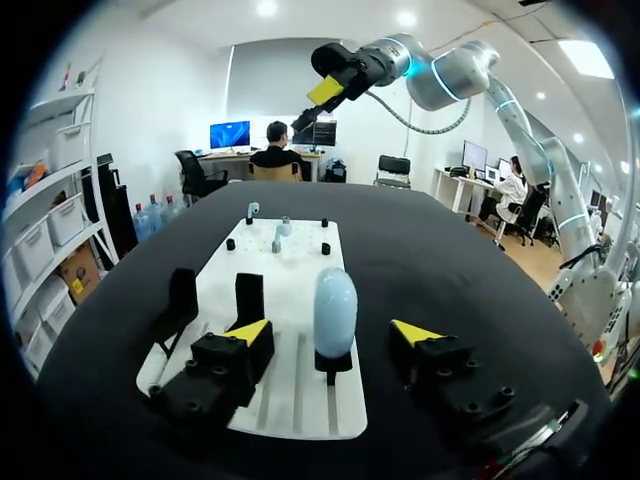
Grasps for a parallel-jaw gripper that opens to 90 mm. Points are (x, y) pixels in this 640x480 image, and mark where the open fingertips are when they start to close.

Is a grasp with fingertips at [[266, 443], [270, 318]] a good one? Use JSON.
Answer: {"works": false, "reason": "misses"}

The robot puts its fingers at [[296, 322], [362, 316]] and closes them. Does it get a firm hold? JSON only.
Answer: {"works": true}

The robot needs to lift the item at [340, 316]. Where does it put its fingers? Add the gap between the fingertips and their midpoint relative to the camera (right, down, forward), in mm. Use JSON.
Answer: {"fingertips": [[293, 329], [370, 331]], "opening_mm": 44, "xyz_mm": [2, 49, 111]}

